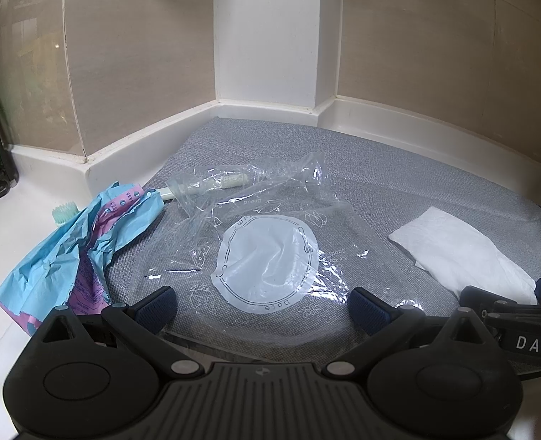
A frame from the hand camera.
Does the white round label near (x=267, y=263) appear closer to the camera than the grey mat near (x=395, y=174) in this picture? yes
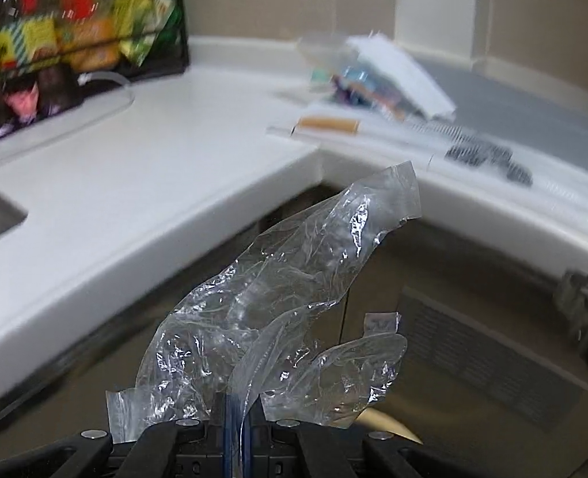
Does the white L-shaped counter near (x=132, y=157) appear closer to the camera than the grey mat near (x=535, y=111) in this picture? yes
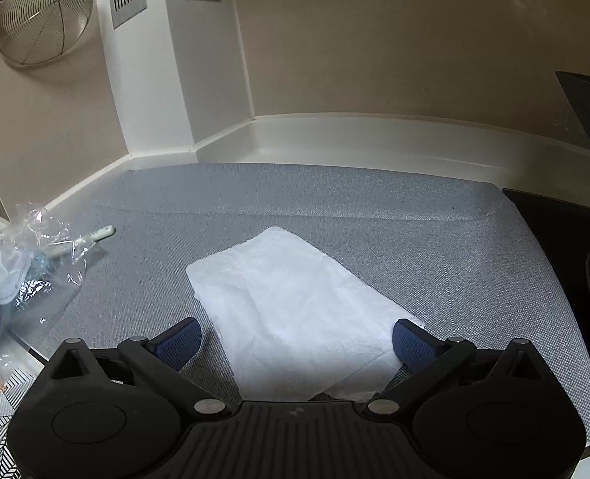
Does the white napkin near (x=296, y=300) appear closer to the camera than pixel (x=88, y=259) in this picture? yes
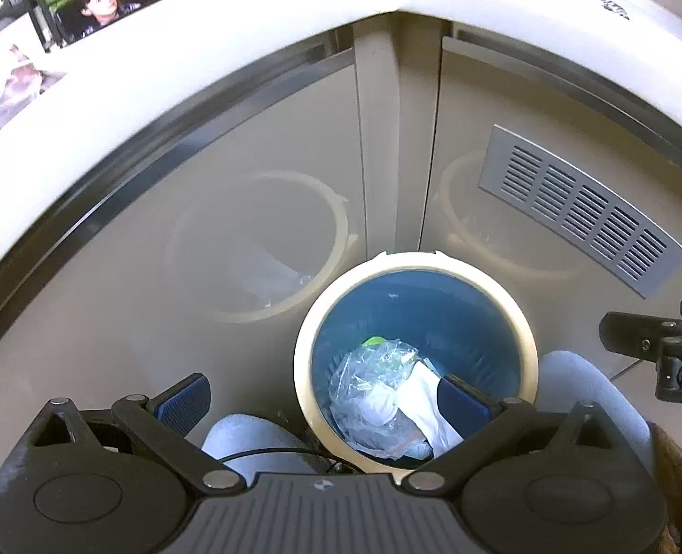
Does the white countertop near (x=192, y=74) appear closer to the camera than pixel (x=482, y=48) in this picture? yes
